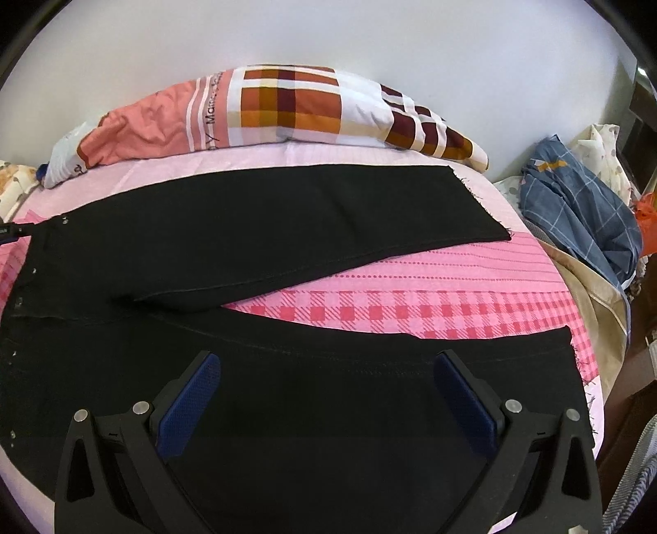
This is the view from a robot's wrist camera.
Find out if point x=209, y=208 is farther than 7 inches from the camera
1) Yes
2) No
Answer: 1) Yes
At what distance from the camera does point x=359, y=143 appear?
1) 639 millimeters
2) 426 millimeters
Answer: 2) 426 millimeters
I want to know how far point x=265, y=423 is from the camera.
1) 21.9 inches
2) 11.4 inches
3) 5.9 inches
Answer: 3) 5.9 inches
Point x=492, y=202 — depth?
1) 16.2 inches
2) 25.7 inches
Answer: 1) 16.2 inches
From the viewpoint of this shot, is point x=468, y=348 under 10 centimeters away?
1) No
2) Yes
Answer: 1) No
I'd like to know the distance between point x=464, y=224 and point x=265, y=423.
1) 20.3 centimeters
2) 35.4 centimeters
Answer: 2) 35.4 centimeters
